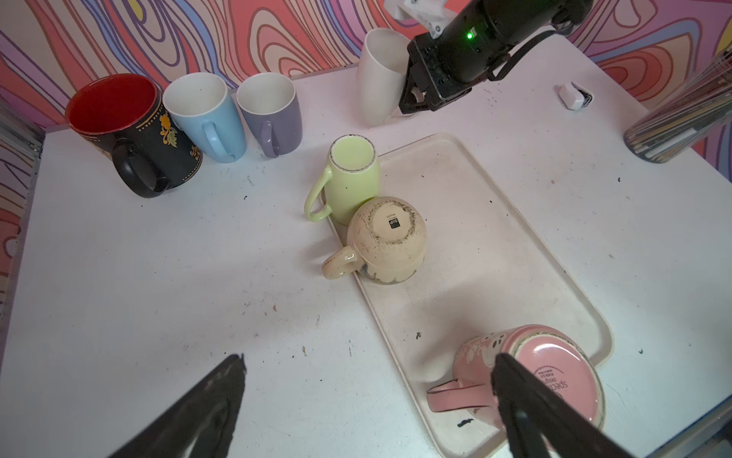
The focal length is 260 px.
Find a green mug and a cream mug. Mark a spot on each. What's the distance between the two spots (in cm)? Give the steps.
Green mug: at (349, 180), depth ≈ 30.6 cm
Cream mug: at (384, 250), depth ≈ 27.8 cm
Gap in the image plane ≈ 8.6 cm
Depth gap = 30.6 - 27.8 = 2.8 cm
Straight-line distance = √(gap in the image plane² + depth gap²) = √(8.6² + 2.8²) = 9.0 cm
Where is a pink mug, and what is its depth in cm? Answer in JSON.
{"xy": [540, 347], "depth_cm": 21.7}
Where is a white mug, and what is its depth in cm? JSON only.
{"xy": [379, 54], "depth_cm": 34.8}
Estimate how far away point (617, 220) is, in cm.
41.4
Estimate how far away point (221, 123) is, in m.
0.354
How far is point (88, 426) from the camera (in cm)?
27.4
